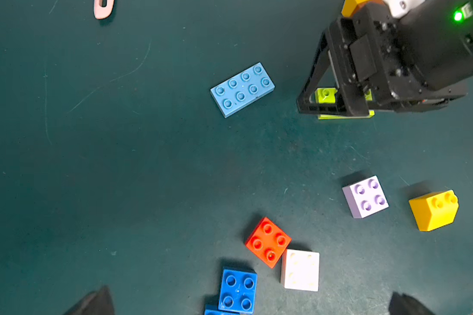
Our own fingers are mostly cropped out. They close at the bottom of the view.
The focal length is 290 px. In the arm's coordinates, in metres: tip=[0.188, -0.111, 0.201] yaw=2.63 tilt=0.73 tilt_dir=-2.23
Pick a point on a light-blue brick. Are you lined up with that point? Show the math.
Light-blue brick: at (248, 85)
Spot straight below the gripper: (225, 258)
Error right in the image ≈ 0.020 m
Error up in the image ≈ 0.164 m
Image right, in the arm's axes = (cos(yaw), sin(yaw)) = (cos(2.63), sin(2.63)) = (-0.872, 0.490)
Image up, in the arm's axes = (-sin(yaw), cos(yaw)) = (-0.490, -0.872)
Move = error right × image right + error up × image up = 0.020 × (-0.872, 0.490) + 0.164 × (-0.490, -0.872) = (-0.098, -0.133) m
Goal = tip + move = (0.188, -0.111) + (-0.098, -0.133) = (0.090, -0.244) m
Distance to move = √((-0.098)² + (-0.133)²) = 0.165 m
Lined up (within 0.02 m)? 0.165 ≥ 0.02, so no
